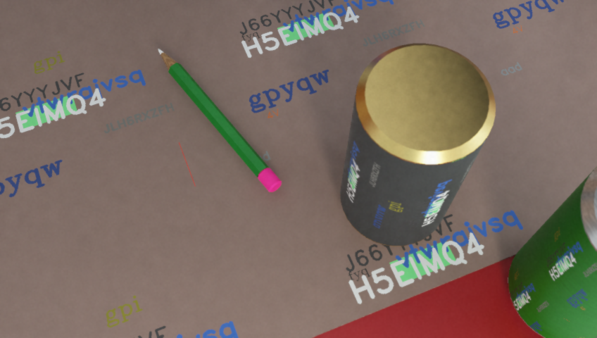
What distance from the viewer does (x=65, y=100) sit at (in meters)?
0.46

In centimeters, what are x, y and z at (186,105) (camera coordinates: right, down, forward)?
(-7.5, -4.2, 46.2)

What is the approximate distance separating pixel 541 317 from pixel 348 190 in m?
0.12

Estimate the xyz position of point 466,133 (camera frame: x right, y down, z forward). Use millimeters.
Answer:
(76, -16, 316)

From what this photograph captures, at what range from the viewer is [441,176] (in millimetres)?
328

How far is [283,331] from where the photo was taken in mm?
398

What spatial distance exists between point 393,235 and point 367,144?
91 millimetres

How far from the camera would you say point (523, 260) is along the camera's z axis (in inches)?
15.05

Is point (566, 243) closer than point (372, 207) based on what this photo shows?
Yes

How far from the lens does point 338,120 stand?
18.02 inches

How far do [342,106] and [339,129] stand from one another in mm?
18

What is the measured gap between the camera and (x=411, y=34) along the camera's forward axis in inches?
19.20

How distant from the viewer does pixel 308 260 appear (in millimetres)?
417

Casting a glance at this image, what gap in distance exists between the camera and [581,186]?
1.035 feet

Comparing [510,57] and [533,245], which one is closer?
[533,245]

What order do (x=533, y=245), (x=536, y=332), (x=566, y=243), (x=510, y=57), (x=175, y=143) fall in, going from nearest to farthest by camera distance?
(x=566, y=243)
(x=533, y=245)
(x=536, y=332)
(x=175, y=143)
(x=510, y=57)

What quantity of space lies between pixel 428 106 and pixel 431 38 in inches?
7.07
